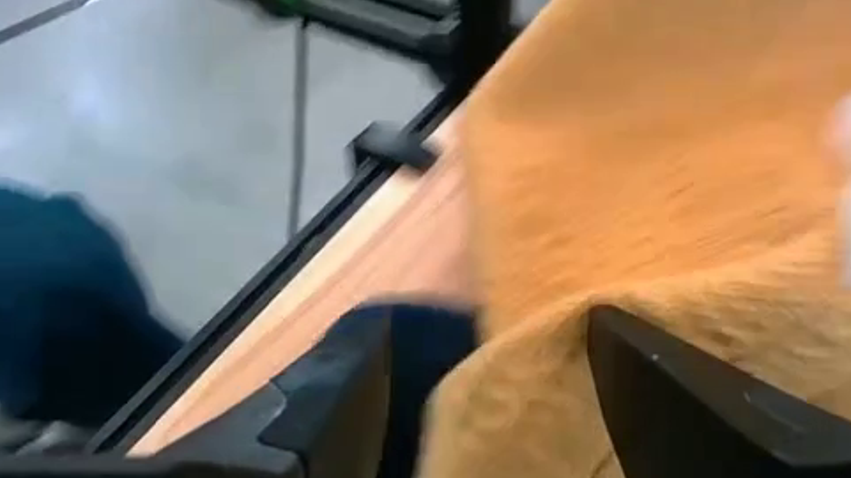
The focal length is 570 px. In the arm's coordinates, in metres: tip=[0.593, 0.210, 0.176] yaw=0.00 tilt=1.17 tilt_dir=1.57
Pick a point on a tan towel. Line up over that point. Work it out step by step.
Tan towel: pixel (657, 167)
Spot straight below the gripper: (492, 340)
Error right in the picture ≈ 0.042 m
Error up in the picture ≈ 0.046 m
Picture right, in the arm's axes = (cos(yaw), sin(yaw)) = (cos(0.00), sin(0.00)) = (1.000, 0.000)
Picture up, in the arm's axes = (-sin(yaw), cos(yaw)) = (0.000, 1.000)
Move = error right × picture right + error up × picture up = 0.042 × (1.000, 0.000) + 0.046 × (0.000, 1.000) = (0.042, 0.046) m
Target = tip + move = (0.593, 0.210) + (0.042, 0.046) = (0.635, 0.256) m
Length of the move = √(0.042² + 0.046²) = 0.062 m
Lined up before moving (within 0.02 m)? 0.062 ≥ 0.02, so no
